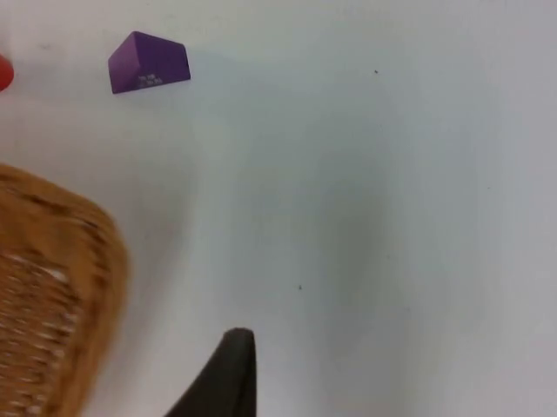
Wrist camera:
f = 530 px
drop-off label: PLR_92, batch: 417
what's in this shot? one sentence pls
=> A pale, lightly marked surface with a purple block near the top, part of a brown woven basket on the left, a bit of something red at the left edge, and a dark gripper part at the bottom.
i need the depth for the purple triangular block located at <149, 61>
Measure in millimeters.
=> around 370 millimetres
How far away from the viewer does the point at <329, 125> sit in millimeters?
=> around 384 millimetres
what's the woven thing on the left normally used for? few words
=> holding or carrying items
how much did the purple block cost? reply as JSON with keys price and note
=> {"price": null, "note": "can't tell the price from a photo"}
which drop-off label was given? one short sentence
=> The drop-off label is PLR_92.
